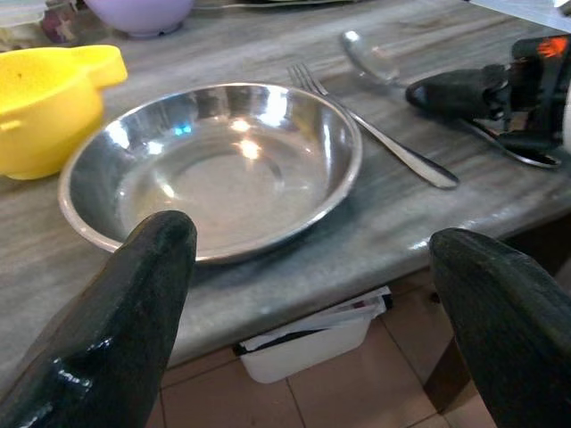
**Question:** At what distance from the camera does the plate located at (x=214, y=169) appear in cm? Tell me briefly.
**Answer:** In camera coordinates, the plate located at (x=214, y=169) has a depth of 23.3 cm.

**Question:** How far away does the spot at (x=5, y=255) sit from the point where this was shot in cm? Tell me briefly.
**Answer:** The range from the camera to the spot at (x=5, y=255) is 19.3 cm.

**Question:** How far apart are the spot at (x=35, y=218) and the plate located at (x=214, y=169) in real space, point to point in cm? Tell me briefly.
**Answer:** The estimated distance from the plate located at (x=214, y=169) to the spot at (x=35, y=218) is 10.9 cm.

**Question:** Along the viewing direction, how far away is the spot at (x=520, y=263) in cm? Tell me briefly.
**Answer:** Looking through the camera, the spot at (x=520, y=263) is about 7.3 cm away.

